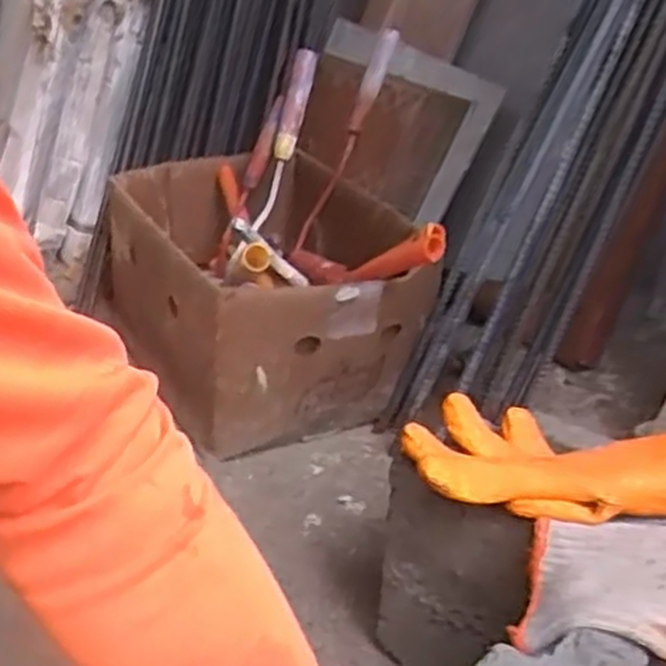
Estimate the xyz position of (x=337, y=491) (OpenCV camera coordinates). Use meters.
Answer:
(0.001, 0.154, 0.787)

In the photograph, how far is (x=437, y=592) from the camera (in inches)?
22.49

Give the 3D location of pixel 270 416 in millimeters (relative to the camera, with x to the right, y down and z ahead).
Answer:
(-64, 83, 788)

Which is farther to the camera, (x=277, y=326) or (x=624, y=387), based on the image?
(x=624, y=387)

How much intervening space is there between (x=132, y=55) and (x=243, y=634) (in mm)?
945

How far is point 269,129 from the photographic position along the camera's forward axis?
3.135 feet

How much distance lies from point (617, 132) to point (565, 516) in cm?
39.6

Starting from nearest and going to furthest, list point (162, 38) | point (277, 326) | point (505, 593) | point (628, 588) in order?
point (628, 588)
point (505, 593)
point (277, 326)
point (162, 38)

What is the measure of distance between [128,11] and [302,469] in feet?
2.025

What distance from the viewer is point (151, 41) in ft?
3.477

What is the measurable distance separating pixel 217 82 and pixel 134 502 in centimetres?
110.1

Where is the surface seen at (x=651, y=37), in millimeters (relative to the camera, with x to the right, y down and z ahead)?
(246, -234, 751)

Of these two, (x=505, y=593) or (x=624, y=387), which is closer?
(x=505, y=593)

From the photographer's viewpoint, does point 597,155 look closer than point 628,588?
No

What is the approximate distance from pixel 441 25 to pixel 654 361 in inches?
18.18

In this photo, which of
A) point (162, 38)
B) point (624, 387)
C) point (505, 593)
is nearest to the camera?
point (505, 593)

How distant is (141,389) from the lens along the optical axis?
26.6 cm

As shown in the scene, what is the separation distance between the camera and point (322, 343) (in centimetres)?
76.4

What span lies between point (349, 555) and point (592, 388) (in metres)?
0.382

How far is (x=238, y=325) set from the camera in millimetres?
730

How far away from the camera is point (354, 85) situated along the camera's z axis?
1.083 m

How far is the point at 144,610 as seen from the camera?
25.0 centimetres

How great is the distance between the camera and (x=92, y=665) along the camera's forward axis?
26.0 cm
